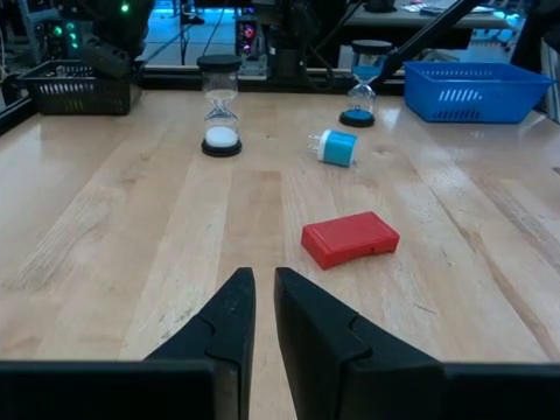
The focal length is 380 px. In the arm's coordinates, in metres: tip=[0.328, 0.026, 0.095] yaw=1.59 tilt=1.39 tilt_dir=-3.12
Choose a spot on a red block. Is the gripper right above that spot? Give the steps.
Red block: pixel (345, 238)
Where the gripper would land: below the picture
Gap right in the picture ≈ 0.074 m
Gap up in the picture ≈ 0.136 m
Picture right, in the arm's axes = (cos(yaw), sin(yaw)) = (cos(1.59), sin(1.59)) = (-0.019, 1.000)
Picture up, in the arm's axes = (-sin(yaw), cos(yaw)) = (-1.000, -0.019)
Move = gap right × picture right + gap up × picture up = 0.074 × (-0.019, 1.000) + 0.136 × (-1.000, -0.019) = (-0.137, 0.071) m
Goal = tip + move = (0.328, 0.026) + (-0.137, 0.071) = (0.191, 0.097) m
Length of the move = √((-0.137)² + 0.071²) = 0.154 m
Lined up (within 0.02 m)? 0.154 ≥ 0.02, so no
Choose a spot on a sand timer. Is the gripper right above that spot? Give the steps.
Sand timer: pixel (218, 65)
Where the gripper would land: below the picture
Gap right in the picture ≈ -0.017 m
Gap up in the picture ≈ 0.309 m
Picture right, in the arm's axes = (cos(yaw), sin(yaw)) = (cos(1.59), sin(1.59)) = (-0.019, 1.000)
Picture up, in the arm's axes = (-sin(yaw), cos(yaw)) = (-1.000, -0.019)
Move = gap right × picture right + gap up × picture up = -0.017 × (-0.019, 1.000) + 0.309 × (-1.000, -0.019) = (-0.309, -0.023) m
Goal = tip + move = (0.328, 0.026) + (-0.309, -0.023) = (0.019, 0.003) m
Length of the move = √((-0.309)² + (-0.023)²) = 0.310 m
Lined up (within 0.02 m)? 0.310 ≥ 0.02, so no
